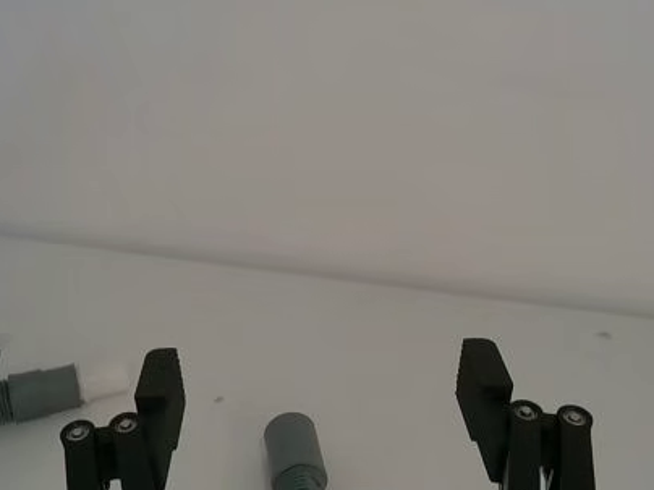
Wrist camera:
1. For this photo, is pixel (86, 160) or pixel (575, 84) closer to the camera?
pixel (575, 84)
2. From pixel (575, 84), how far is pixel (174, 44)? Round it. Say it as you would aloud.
twenty-six centimetres
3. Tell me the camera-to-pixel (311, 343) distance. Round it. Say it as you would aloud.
forty-four centimetres
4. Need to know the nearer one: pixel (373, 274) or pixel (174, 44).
pixel (174, 44)
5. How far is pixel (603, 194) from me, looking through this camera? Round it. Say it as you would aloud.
forty-four centimetres
